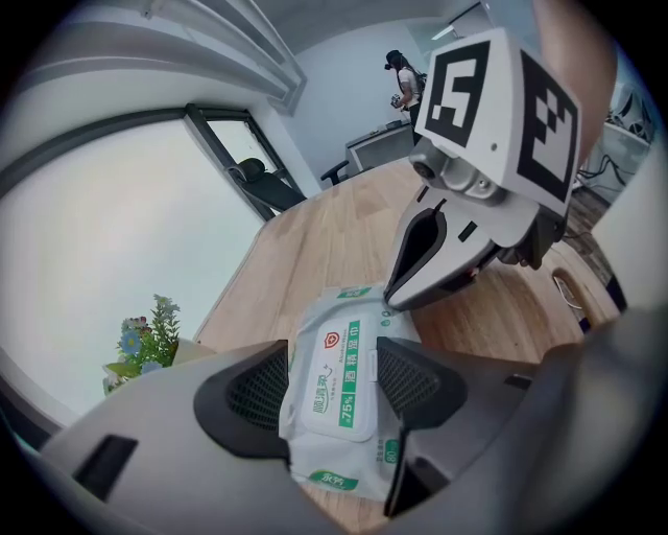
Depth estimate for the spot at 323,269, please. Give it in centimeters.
about 28.0cm
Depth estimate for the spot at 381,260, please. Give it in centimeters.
about 22.9cm
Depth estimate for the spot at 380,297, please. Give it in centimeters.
about 15.0cm
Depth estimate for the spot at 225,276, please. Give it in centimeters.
about 81.9cm
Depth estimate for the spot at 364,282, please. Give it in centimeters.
about 21.6cm
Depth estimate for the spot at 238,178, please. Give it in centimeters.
about 72.1cm
